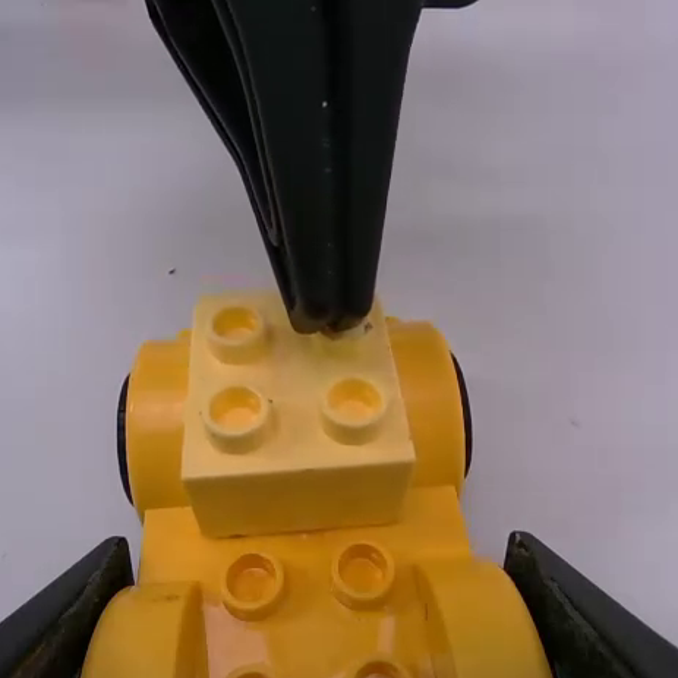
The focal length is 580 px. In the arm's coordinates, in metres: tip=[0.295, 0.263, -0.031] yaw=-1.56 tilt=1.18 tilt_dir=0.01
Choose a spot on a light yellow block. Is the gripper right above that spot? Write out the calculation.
Light yellow block: at (295, 440)
Spot straight below the gripper: (322, 568)
Gap right in the image ≈ -0.004 m
Gap up in the image ≈ 0.008 m
Image right, in the arm's axes = (cos(yaw), sin(yaw)) = (cos(-1.56), sin(-1.56)) = (0.011, -1.000)
Image up, in the arm's axes = (-sin(yaw), cos(yaw)) = (1.000, 0.011)
Move = gap right × image right + gap up × image up = -0.004 × (0.011, -1.000) + 0.008 × (1.000, 0.011) = (0.008, 0.004) m
Goal = tip + move = (0.295, 0.263) + (0.008, 0.004) = (0.303, 0.267) m
Length of the move = √(0.008² + 0.004²) = 0.009 m
Lined up (within 0.02 m)? 0.009 < 0.02, so yes
